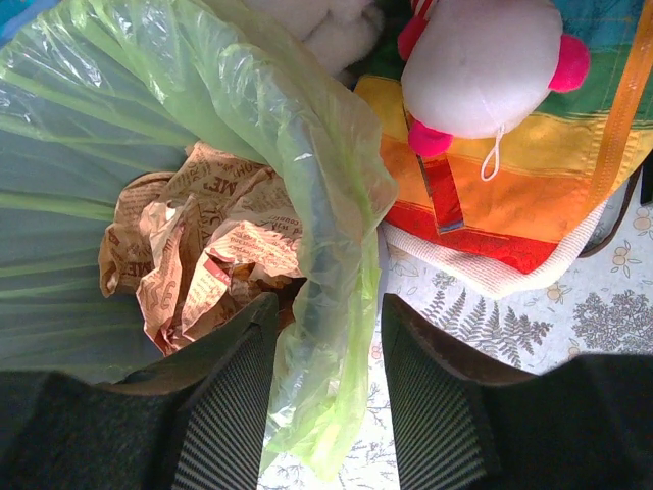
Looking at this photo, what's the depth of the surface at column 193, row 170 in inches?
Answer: 13.0
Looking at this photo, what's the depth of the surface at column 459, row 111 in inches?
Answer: 12.2
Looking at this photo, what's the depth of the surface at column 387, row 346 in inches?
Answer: 4.9
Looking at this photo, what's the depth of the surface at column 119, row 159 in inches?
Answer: 11.6
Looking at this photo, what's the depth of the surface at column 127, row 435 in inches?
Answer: 1.9
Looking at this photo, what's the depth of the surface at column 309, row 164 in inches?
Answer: 5.8
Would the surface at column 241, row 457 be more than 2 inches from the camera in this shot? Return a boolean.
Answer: true
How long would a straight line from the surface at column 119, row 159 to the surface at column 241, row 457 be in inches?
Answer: 10.7
